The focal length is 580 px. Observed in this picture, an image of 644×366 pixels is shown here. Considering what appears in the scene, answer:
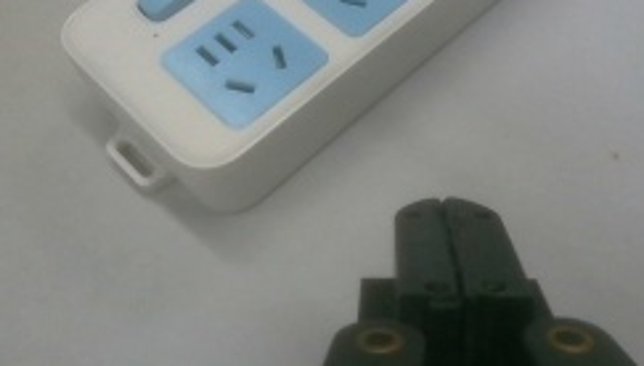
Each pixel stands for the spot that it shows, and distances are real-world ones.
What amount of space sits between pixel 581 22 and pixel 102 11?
0.154m

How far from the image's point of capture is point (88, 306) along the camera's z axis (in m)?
0.162

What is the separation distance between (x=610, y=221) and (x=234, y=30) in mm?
121

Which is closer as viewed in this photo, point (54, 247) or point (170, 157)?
point (170, 157)

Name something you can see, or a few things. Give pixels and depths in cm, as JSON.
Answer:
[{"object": "power strip", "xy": [322, 19], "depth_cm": 16.5}]

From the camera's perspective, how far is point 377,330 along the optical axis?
0.073 metres

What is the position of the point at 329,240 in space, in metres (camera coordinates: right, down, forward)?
(0.003, 0.016, 0.166)

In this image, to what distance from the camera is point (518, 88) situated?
18.5 cm

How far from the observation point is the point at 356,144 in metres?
0.179

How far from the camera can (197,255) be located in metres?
0.167

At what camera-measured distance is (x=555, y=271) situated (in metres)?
0.156

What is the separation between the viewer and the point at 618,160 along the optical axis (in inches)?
6.69

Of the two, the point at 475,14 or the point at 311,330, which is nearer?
the point at 311,330

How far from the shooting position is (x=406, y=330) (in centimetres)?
7.2

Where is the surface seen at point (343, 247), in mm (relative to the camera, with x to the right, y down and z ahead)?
(6, 19, 164)

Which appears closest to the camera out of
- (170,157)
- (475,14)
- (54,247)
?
(170,157)

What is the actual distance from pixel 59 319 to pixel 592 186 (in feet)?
0.510

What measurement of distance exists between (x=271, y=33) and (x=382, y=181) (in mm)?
53
